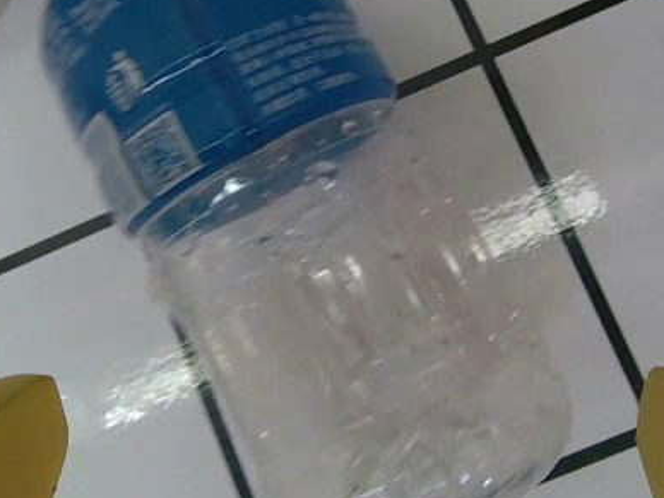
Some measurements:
end effector line-up move for the glossy blue label = 2.5 cm to the left / 3.9 cm up
forward gripper travel left to the glossy blue label = 4.3 cm
